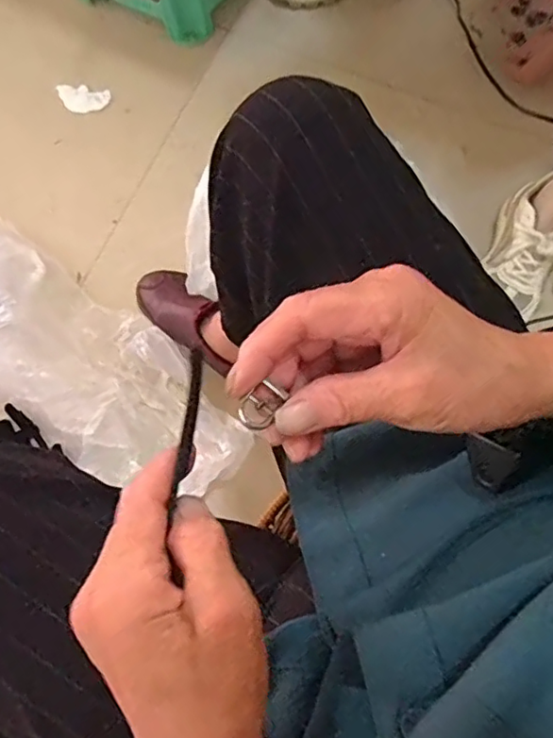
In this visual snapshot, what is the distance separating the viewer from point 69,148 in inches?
37.11

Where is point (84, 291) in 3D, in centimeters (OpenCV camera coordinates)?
(-28.0, -11.4, 86.6)

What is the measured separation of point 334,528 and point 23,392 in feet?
1.854

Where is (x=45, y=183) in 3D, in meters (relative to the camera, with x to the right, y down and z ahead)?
(-0.358, -0.288, 0.920)

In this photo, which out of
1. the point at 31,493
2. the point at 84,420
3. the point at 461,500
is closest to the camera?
the point at 461,500

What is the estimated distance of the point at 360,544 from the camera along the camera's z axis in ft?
1.086

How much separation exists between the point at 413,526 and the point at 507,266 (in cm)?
55.0

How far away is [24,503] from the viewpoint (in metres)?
0.389

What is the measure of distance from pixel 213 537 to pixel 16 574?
0.186 meters

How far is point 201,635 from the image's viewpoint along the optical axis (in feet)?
0.687

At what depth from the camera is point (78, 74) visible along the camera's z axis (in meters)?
0.977

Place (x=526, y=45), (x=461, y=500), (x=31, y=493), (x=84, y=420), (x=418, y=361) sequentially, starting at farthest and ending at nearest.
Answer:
(x=526, y=45)
(x=84, y=420)
(x=31, y=493)
(x=461, y=500)
(x=418, y=361)

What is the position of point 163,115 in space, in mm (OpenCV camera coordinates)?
(-180, -403, 944)

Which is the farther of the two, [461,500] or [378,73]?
[378,73]

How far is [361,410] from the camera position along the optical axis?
23.5 cm

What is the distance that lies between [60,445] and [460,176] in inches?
27.53

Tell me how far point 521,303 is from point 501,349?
599mm

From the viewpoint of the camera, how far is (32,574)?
35.7 centimetres

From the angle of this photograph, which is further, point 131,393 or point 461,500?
point 131,393

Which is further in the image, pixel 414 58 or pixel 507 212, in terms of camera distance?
pixel 414 58

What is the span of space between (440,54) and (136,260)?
0.600 metres

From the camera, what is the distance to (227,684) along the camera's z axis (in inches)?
8.14

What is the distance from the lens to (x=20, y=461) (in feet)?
1.396
